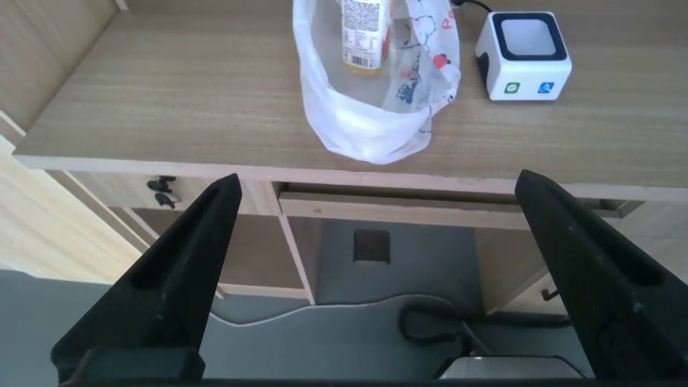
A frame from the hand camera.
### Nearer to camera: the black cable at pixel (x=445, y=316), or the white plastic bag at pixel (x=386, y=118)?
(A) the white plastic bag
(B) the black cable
A

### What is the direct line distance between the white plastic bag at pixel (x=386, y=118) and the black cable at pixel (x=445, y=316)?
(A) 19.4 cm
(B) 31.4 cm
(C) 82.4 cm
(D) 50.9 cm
C

